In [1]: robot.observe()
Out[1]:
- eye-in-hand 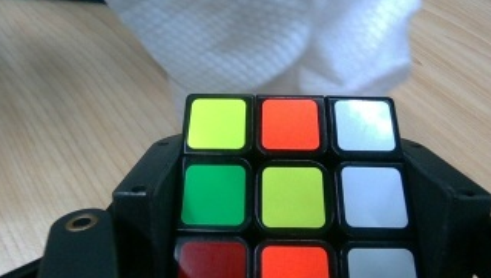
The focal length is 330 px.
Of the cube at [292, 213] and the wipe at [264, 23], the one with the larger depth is the wipe.
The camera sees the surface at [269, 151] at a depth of 8 centimetres.
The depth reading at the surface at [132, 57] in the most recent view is 22 centimetres.
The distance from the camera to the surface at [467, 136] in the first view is 20 centimetres.
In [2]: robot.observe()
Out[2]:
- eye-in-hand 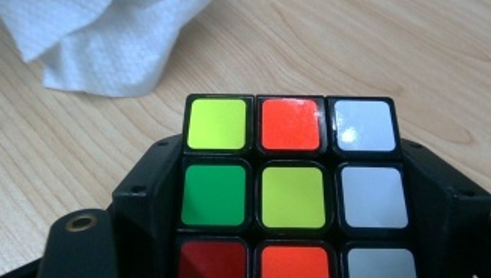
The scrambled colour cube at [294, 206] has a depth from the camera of 7 centimetres.
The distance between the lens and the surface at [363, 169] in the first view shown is 7 centimetres.
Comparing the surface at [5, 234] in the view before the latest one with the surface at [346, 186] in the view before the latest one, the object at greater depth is the surface at [5, 234] in the view before the latest one.
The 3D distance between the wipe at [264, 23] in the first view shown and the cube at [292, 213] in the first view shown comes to 7 centimetres.
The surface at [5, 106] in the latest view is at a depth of 16 centimetres.
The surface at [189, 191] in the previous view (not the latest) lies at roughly 7 centimetres from the camera.
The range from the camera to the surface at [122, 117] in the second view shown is 16 centimetres.
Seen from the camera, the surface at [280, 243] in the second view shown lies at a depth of 7 centimetres.
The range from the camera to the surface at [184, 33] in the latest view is 20 centimetres.
